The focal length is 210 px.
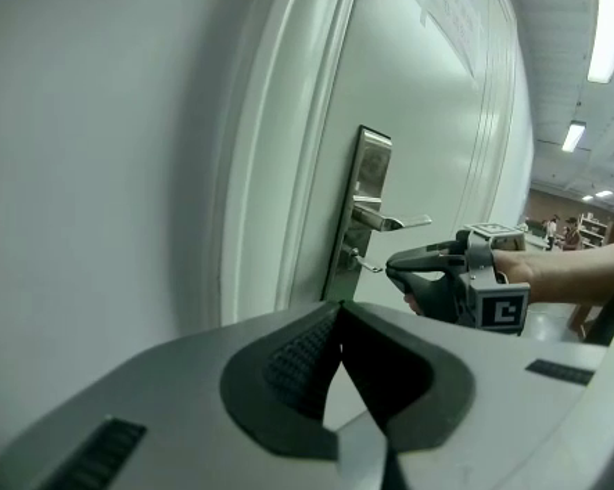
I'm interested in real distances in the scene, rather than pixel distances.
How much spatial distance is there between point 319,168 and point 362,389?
0.772ft

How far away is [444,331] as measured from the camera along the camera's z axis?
0.237 feet

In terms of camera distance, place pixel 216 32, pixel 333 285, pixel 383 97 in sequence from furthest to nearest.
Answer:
pixel 333 285 > pixel 383 97 > pixel 216 32

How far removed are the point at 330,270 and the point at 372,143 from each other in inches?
8.28

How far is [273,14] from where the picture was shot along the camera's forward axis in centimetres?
12.1

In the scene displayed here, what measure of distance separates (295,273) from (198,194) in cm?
17.4

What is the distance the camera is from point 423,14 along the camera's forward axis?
20.5 centimetres

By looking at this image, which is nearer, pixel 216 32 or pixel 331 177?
pixel 216 32

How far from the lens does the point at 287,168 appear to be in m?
0.222

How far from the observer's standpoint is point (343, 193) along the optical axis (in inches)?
11.49

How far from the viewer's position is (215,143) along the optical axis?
0.176 meters

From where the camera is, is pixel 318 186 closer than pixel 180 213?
No

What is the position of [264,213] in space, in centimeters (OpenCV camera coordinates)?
(-4.7, -3.3, 22.7)

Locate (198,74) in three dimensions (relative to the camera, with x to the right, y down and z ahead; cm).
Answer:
(-10.3, -14.6, 13.9)

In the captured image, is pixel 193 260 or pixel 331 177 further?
pixel 331 177

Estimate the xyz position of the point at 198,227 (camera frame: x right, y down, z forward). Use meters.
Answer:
(-0.111, -0.015, 0.206)

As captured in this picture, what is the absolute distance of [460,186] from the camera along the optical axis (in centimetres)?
52.0

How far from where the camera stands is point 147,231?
18.3 cm

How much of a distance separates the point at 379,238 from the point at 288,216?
20.5 cm

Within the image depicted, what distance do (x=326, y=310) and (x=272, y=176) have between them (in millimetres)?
159

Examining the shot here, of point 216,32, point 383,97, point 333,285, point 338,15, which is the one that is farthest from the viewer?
point 333,285

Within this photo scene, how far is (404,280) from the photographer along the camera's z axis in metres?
0.287

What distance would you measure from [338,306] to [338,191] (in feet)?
0.704
